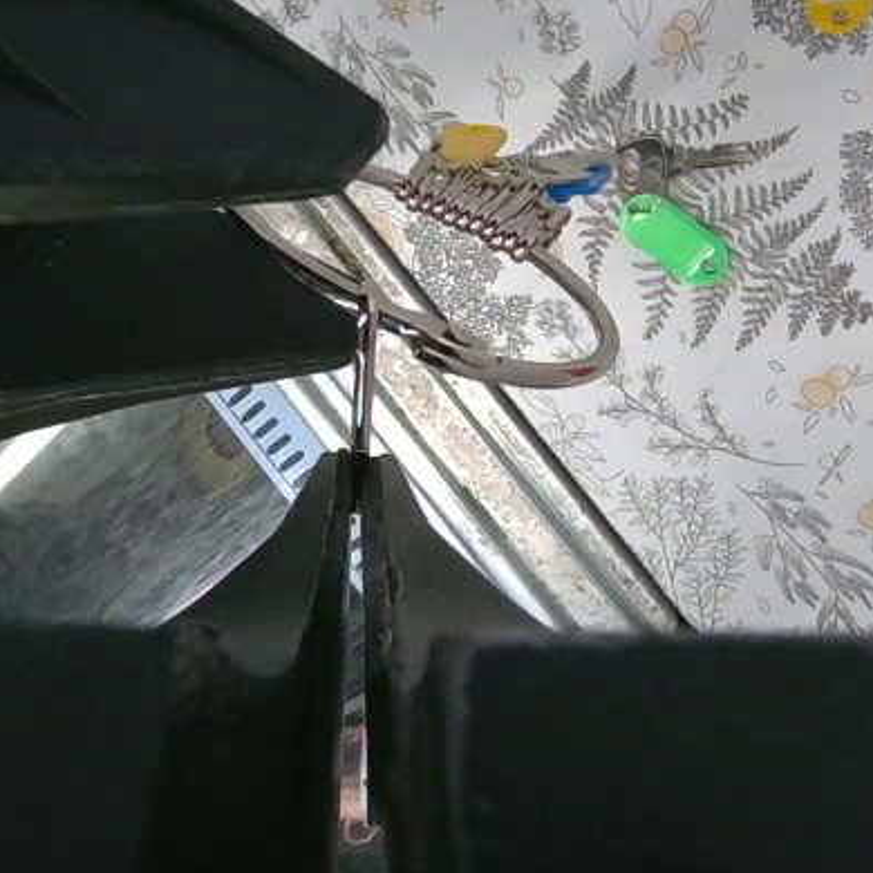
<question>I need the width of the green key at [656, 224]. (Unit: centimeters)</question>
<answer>roughly 2.1 centimeters</answer>
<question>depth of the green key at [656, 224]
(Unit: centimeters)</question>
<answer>roughly 36.3 centimeters</answer>
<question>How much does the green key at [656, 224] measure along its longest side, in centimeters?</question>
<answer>roughly 5.0 centimeters</answer>
